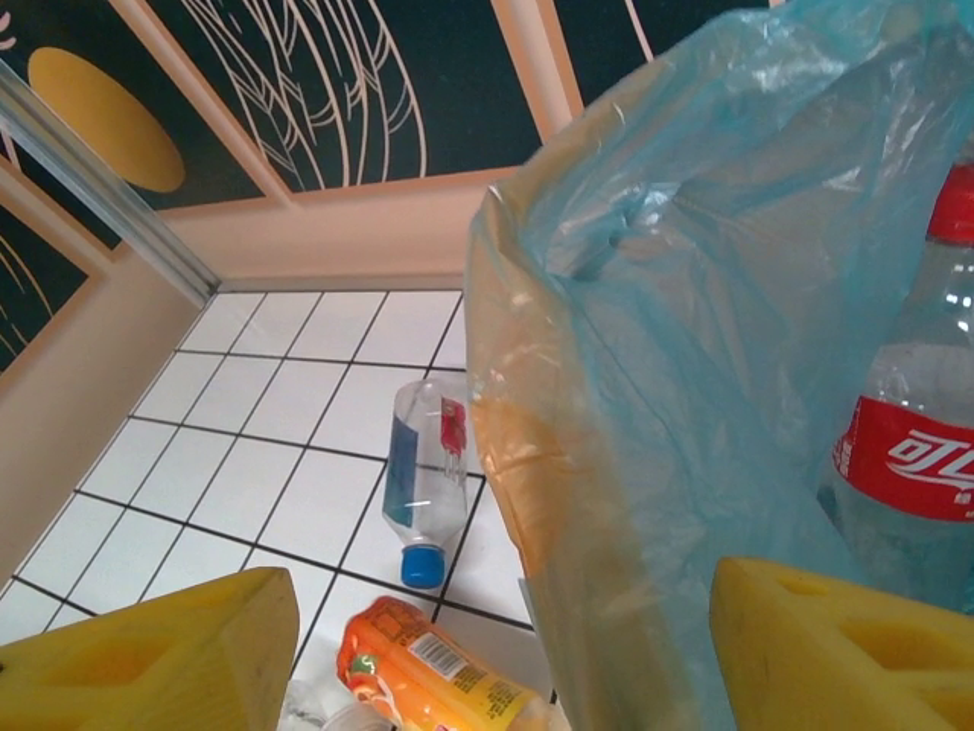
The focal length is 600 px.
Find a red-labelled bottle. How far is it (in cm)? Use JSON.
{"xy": [915, 457], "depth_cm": 22.5}
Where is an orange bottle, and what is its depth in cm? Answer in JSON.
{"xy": [432, 672], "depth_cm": 34.5}
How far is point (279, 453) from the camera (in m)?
0.590
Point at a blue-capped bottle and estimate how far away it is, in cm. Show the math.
Location: (423, 488)
Edges: (425, 378), (425, 590)
Apparent size = 590 - 378 = 212 px
Physical size ≈ 16.9 cm
Distance from the camera = focal length · physical size / apparent size = 600 · 16.9 / 212 = 47.8 cm
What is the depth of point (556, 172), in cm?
15.5
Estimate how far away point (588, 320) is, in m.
0.133
